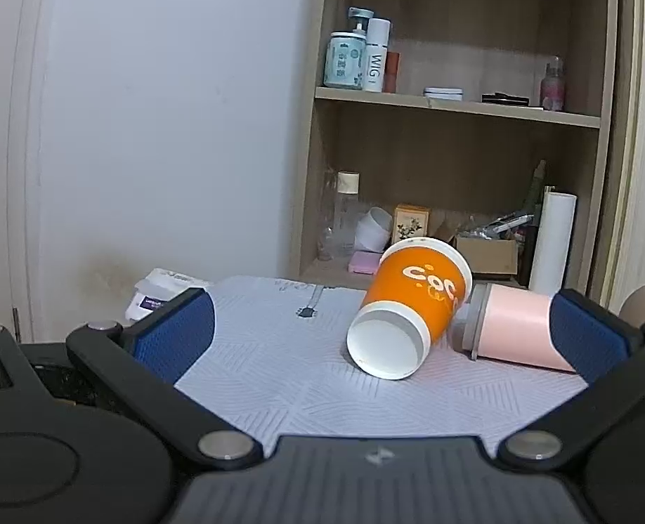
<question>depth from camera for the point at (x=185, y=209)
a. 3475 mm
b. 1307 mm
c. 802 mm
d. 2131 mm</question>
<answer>b</answer>
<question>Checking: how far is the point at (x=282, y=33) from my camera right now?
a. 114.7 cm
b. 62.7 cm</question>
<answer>a</answer>
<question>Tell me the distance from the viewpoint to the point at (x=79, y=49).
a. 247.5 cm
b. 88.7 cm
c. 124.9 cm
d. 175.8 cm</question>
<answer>c</answer>
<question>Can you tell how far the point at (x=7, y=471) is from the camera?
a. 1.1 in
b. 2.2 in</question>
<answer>b</answer>
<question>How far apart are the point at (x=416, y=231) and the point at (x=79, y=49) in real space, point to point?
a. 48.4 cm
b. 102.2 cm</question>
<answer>b</answer>
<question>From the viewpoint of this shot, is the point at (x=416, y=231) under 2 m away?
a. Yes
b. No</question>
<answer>a</answer>
